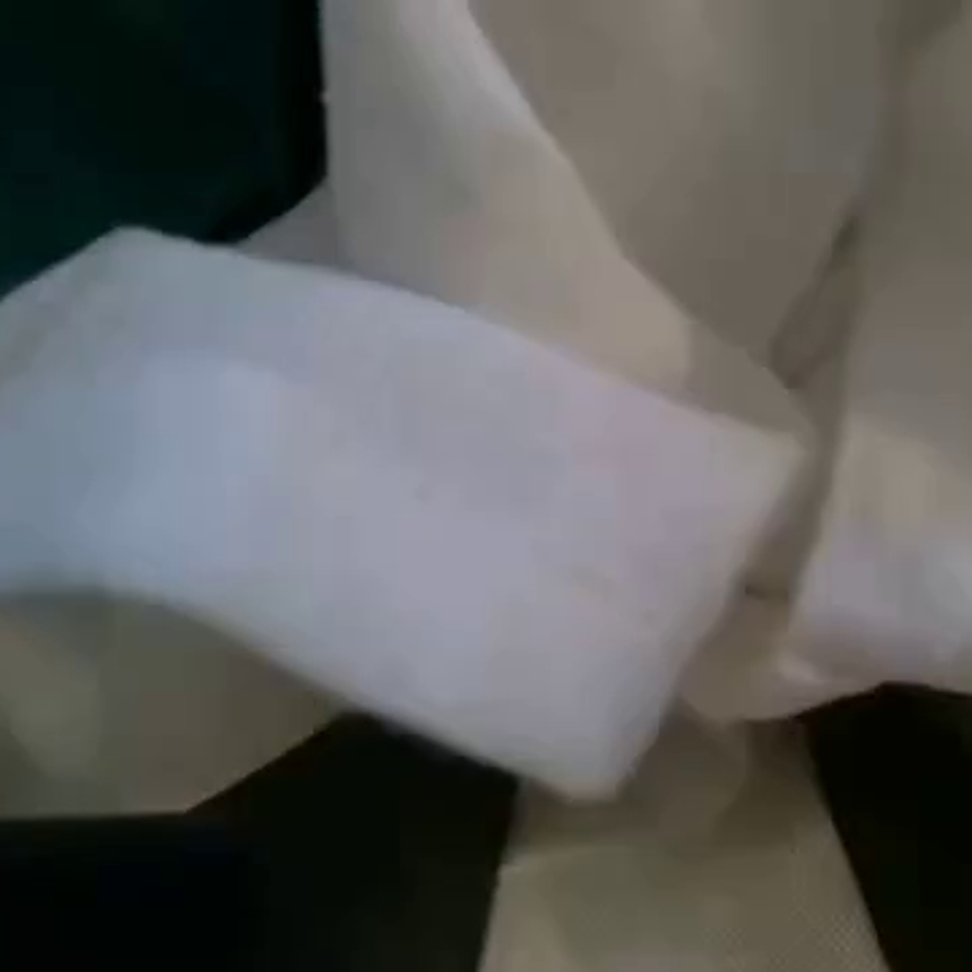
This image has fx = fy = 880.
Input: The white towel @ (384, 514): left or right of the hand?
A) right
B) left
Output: B
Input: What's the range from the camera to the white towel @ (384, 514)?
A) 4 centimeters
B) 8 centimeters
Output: B
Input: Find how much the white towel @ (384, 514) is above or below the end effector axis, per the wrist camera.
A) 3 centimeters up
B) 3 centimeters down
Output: A
